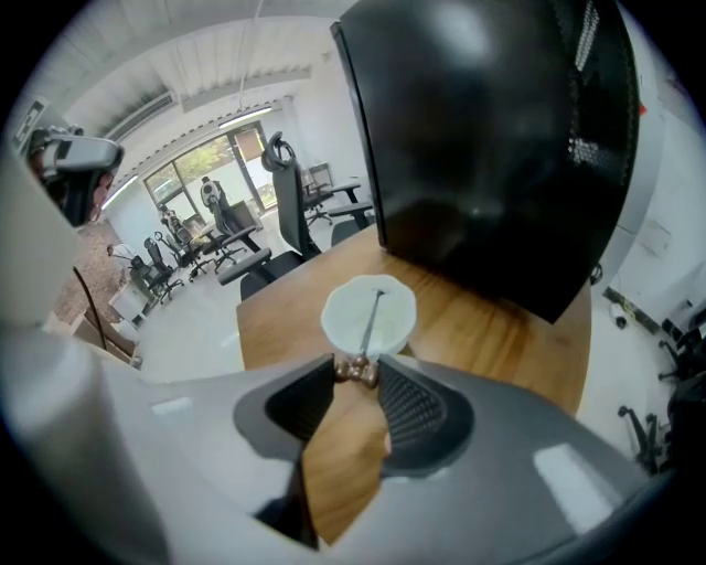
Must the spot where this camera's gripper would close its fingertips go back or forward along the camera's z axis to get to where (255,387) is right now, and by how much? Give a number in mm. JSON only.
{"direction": "back", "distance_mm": 53}

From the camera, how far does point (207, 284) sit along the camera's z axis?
7.507 ft

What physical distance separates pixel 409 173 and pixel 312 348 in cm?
31.2

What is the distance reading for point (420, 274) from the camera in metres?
0.317

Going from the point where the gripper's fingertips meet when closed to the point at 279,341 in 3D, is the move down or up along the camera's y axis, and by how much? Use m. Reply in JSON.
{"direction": "down", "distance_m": 0.065}

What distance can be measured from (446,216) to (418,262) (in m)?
0.126

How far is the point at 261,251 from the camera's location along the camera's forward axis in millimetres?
622

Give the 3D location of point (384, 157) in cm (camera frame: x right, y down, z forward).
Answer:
(4.9, -19.7, 23.8)

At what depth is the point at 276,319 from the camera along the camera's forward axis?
0.313m

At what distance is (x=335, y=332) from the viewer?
16.1 cm

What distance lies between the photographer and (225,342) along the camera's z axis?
131.8 centimetres

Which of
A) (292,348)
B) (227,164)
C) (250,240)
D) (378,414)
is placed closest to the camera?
(378,414)

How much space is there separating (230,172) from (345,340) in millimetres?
5304

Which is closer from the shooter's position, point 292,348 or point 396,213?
point 292,348

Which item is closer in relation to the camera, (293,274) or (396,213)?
(396,213)

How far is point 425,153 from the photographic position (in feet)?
0.603

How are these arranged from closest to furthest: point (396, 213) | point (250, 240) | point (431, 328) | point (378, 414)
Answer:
point (378, 414) < point (431, 328) < point (396, 213) < point (250, 240)

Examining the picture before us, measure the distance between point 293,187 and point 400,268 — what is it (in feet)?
1.876

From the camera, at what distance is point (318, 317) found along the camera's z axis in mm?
296

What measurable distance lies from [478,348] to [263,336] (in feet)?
1.185

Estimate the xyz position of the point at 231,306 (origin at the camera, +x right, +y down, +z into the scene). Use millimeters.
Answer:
(-1484, 364, 1710)

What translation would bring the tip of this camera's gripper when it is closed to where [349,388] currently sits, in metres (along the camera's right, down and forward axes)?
(0.000, 0.095, 0.086)

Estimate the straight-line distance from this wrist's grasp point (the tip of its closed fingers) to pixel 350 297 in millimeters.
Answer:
100

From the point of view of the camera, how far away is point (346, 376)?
10.2cm

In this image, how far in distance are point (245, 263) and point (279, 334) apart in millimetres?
434

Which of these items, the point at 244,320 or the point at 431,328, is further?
the point at 244,320

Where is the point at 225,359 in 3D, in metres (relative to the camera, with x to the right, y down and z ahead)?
(-1.160, 0.750, 1.178)
